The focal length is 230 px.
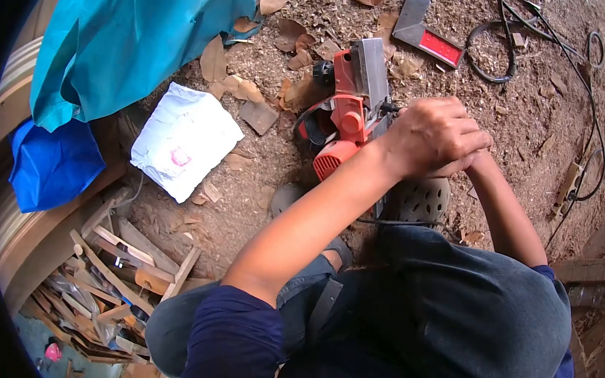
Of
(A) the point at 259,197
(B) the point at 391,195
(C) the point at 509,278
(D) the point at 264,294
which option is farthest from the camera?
(A) the point at 259,197

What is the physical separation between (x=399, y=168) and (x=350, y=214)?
0.079 m

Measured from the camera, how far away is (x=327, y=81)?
0.298 m

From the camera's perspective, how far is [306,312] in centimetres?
35.2

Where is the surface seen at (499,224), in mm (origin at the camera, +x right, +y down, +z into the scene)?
(293, 57, 238)

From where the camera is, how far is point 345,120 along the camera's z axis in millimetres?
277

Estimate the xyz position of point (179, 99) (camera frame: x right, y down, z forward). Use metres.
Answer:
(-0.266, -0.183, 0.396)

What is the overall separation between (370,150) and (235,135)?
291 millimetres

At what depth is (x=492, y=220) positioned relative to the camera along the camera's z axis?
0.831 ft

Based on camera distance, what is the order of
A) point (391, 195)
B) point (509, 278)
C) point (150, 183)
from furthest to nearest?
point (150, 183) → point (391, 195) → point (509, 278)

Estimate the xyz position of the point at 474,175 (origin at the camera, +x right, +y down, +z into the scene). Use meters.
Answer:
(0.240, -0.018, 0.248)

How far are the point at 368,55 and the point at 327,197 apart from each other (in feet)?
0.593

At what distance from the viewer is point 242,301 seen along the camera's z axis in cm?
21.9

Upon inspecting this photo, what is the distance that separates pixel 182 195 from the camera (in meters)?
0.506

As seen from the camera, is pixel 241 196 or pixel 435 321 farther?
pixel 241 196

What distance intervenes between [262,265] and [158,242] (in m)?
0.825

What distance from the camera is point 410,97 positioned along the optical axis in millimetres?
325

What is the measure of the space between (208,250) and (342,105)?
65.9 centimetres

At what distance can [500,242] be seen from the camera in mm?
247

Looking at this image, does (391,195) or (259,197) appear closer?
(391,195)

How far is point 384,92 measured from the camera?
0.293 meters

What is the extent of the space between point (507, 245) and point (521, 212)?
57 millimetres

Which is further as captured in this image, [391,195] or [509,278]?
[391,195]
